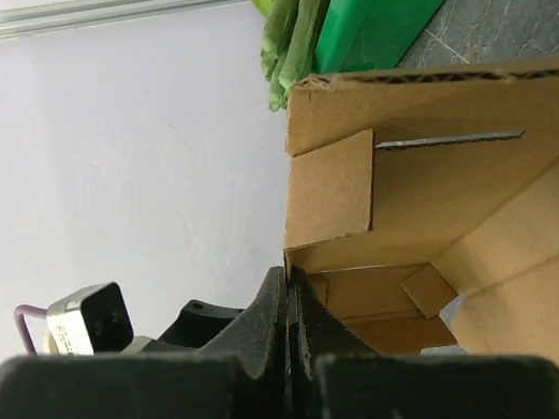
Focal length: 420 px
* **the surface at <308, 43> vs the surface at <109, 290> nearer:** The surface at <308, 43>.
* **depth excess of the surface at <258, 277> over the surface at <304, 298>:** 0.604 metres.
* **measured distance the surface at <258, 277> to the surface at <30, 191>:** 0.403 metres.
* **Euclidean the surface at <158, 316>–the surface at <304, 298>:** 0.638 metres.
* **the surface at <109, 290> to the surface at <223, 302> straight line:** 0.453 metres.
